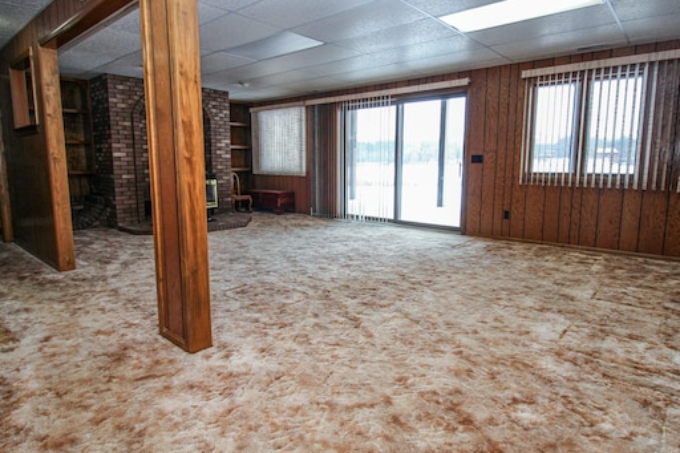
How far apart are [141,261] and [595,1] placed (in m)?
4.94

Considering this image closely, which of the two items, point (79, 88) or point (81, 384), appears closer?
point (81, 384)

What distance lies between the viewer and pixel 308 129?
310 inches

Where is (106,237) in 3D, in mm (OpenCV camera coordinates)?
(-3303, 145, 5745)

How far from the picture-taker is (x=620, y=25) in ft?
12.4

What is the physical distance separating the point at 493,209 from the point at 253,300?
3.88 meters

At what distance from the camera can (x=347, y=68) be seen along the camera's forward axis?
220 inches

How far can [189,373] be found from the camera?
2.14m

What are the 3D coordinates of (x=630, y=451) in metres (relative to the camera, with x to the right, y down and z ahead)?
(1.12, 0.86, 1.59)

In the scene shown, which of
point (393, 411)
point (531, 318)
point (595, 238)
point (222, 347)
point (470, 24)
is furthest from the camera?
point (595, 238)

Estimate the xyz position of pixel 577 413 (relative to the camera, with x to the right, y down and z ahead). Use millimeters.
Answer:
(1046, 825, 1815)

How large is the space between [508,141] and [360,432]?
15.8ft

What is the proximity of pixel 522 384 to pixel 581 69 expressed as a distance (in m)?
4.25

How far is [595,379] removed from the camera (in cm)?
210

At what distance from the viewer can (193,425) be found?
1.73 m

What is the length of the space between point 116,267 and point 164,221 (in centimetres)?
220

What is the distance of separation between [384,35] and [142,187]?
464 cm

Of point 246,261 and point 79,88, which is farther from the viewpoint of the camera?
point 79,88

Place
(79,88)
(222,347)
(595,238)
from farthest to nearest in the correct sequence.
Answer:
(79,88) → (595,238) → (222,347)

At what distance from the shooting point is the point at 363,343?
2490mm

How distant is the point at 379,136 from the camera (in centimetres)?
692

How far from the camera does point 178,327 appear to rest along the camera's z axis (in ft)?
8.00

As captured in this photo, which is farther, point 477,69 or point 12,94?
point 477,69
